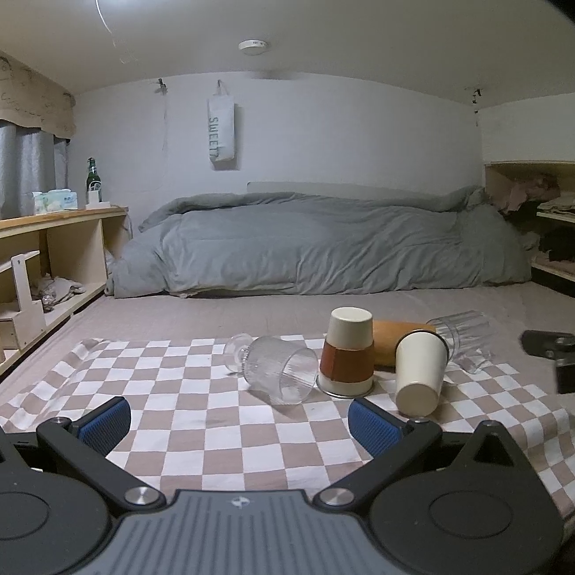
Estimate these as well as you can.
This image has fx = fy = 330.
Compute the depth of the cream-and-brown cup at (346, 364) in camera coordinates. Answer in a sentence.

Along the camera's viewing axis, the cream-and-brown cup at (346, 364) is 15.7 inches out.

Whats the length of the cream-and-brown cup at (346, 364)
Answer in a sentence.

The real-world length of the cream-and-brown cup at (346, 364) comes to approximately 4.6 inches.

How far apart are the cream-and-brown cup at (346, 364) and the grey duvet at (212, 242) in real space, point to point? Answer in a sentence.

Taking depth into account, the cream-and-brown cup at (346, 364) and the grey duvet at (212, 242) are 33.4 inches apart.

